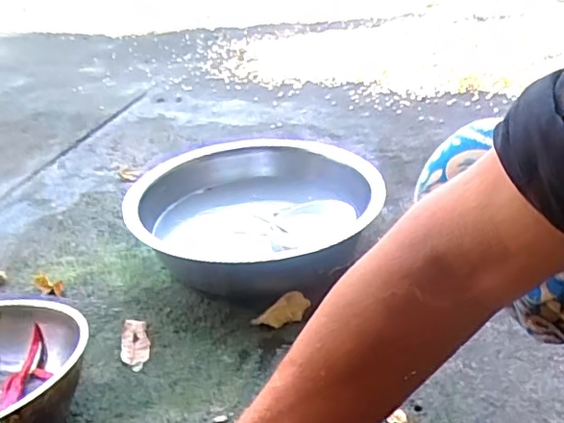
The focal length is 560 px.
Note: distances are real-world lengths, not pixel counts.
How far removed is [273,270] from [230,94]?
87.0 cm

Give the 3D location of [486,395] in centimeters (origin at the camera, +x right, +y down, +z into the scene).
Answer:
(21.1, 19.0, 57.5)

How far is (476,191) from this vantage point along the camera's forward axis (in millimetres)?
279

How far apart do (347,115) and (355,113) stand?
21mm

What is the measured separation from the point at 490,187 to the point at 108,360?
0.52m

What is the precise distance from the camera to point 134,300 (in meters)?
0.74

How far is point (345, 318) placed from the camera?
0.30 metres

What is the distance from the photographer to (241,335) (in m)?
0.67

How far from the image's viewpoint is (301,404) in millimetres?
312

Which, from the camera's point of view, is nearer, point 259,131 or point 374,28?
point 259,131

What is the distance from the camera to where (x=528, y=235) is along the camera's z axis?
26.1 centimetres

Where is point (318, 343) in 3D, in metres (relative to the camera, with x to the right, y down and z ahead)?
(0.020, 0.074, 0.311)

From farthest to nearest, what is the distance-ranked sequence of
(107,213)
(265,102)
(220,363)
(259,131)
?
(265,102)
(259,131)
(107,213)
(220,363)

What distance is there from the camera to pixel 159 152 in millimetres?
1191

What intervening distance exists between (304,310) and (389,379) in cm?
40.6

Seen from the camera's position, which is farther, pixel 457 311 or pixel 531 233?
pixel 457 311

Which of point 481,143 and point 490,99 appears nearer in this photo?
point 481,143

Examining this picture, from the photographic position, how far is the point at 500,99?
1.34m

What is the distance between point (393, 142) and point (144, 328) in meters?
0.69

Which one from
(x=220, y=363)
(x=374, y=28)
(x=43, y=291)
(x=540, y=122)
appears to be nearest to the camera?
(x=540, y=122)

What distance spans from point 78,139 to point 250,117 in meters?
0.40

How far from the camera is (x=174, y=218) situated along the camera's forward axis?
0.85 meters

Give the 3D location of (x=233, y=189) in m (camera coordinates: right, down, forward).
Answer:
(-0.079, -0.036, 0.920)
